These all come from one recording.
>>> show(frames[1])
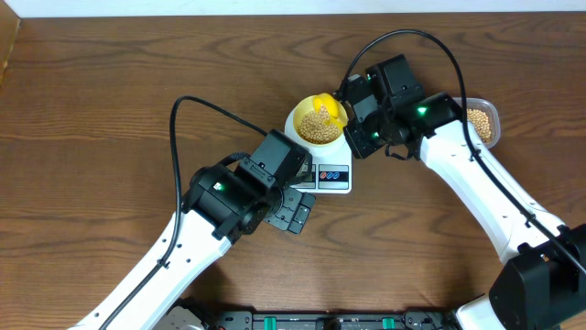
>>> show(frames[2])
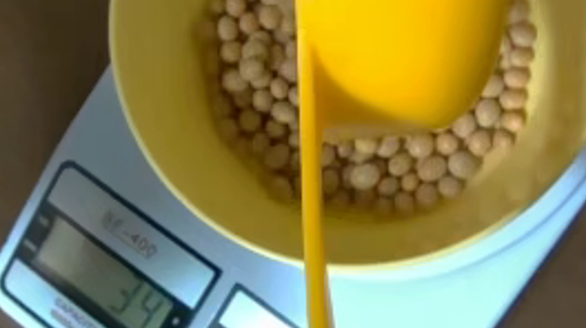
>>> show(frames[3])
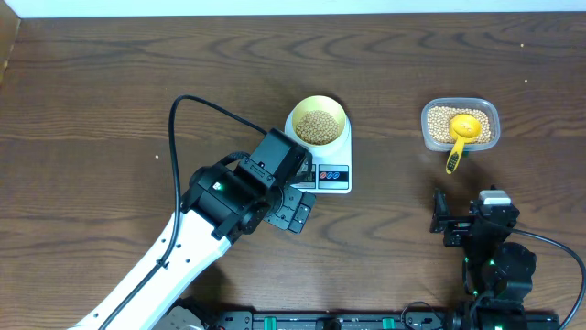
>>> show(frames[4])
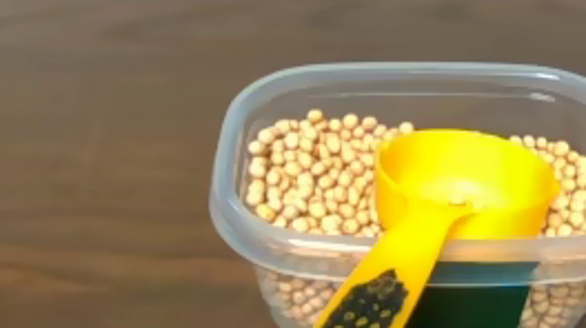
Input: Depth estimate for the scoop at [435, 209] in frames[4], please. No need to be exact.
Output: 23 centimeters
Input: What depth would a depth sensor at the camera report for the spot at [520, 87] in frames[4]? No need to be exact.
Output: 30 centimeters
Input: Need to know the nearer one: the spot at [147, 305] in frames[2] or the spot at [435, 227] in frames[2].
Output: The spot at [435, 227] in frames[2]
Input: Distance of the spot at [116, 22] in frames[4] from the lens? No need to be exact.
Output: 52 centimeters
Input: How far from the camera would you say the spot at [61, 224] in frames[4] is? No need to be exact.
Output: 35 centimeters
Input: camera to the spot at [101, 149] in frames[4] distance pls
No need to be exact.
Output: 40 centimeters
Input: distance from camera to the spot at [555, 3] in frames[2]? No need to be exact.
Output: 18 centimeters
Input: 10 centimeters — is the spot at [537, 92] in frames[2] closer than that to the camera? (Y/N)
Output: N
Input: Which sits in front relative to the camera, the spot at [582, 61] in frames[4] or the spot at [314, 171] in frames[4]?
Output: The spot at [314, 171] in frames[4]
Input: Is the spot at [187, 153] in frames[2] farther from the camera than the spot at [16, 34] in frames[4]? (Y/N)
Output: N
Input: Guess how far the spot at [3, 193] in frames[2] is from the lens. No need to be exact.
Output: 28 centimeters
